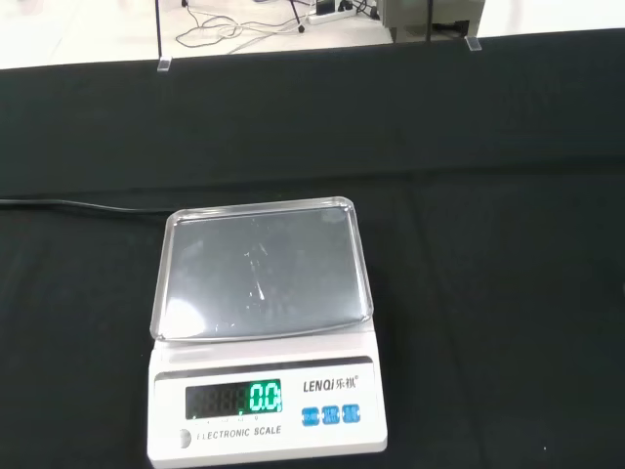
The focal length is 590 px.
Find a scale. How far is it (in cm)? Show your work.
Position in the image: (266, 362)
Opposite edges: (156, 341), (372, 323)
Size in pixels = √((372 - 156)² + (341 - 323)²) = 217 px
Physical size ≈ 18.0 cm
Depth = focal length · physical size / size in pixels = 590 · 18.0 / 217 = 48.9 cm
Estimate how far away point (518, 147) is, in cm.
77.3
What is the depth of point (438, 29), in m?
2.420
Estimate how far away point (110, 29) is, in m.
2.715
